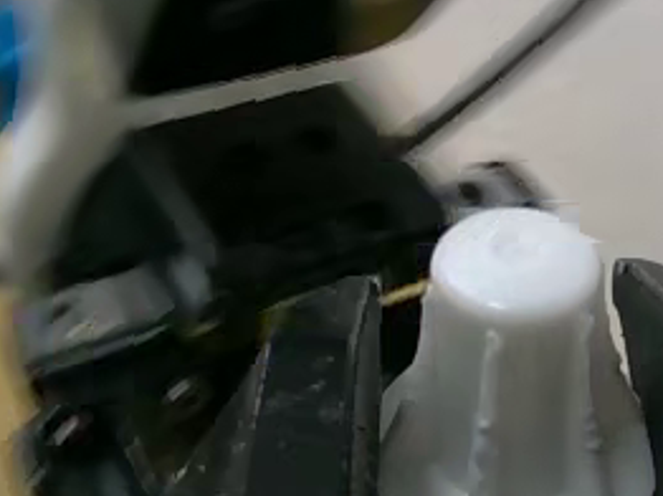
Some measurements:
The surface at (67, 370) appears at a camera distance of 14.0 cm.
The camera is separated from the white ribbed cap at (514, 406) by 7.9 cm.
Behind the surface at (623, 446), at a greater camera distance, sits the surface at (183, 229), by 5.8 cm.
